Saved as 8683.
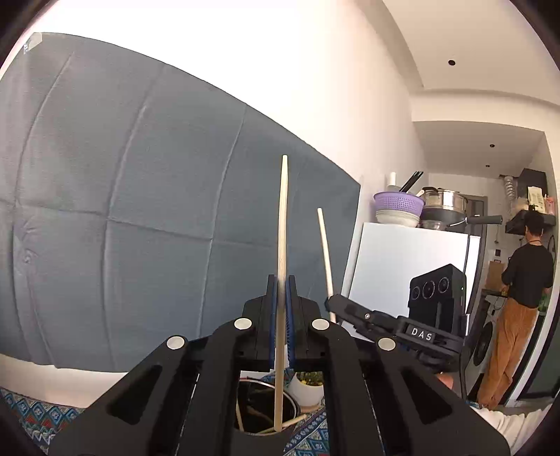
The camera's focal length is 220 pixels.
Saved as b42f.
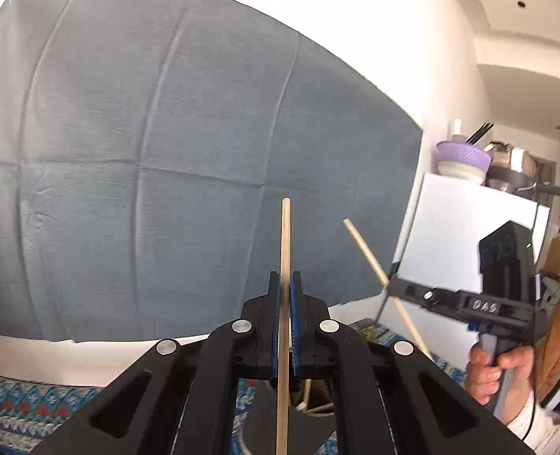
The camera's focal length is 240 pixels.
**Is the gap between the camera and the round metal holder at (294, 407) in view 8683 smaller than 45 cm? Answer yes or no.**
Yes.

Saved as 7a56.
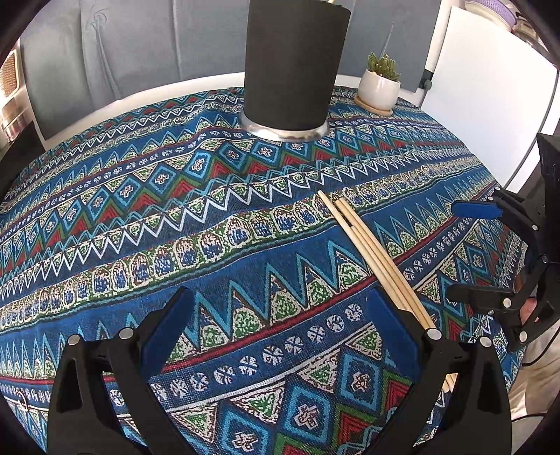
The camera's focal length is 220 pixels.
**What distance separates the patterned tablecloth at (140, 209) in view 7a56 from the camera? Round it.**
15 cm.

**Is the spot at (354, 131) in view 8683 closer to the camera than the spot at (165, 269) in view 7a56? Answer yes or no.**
No.

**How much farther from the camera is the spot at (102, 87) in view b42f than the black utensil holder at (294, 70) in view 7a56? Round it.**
5 cm.

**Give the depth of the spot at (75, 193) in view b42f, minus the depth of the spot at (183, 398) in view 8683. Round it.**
19 cm.

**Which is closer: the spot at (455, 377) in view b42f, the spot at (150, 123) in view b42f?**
The spot at (150, 123) in view b42f.

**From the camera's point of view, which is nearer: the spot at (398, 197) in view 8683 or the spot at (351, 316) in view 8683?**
The spot at (351, 316) in view 8683.

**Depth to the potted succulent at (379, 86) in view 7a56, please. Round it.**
29 cm.

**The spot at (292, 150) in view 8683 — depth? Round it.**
54 cm.

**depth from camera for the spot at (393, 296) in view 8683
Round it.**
74 cm.

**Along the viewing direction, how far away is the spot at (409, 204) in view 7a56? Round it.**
19 cm.

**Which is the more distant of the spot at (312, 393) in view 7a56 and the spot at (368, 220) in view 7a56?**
The spot at (368, 220) in view 7a56.

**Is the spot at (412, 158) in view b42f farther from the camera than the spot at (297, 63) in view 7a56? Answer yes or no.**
Yes.

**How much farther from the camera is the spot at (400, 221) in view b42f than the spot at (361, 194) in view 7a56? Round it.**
57 cm.

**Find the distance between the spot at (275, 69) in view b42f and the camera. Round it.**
35 cm.

